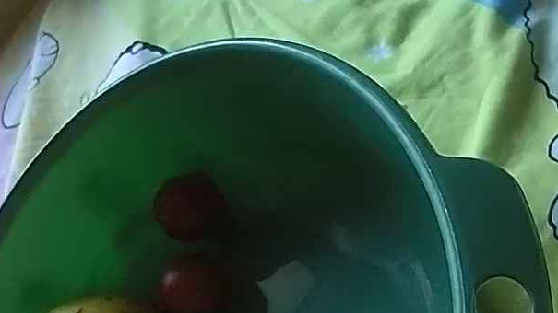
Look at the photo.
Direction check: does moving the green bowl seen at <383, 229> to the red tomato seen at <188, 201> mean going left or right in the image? Left.
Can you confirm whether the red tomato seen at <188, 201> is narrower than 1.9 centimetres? Nope.
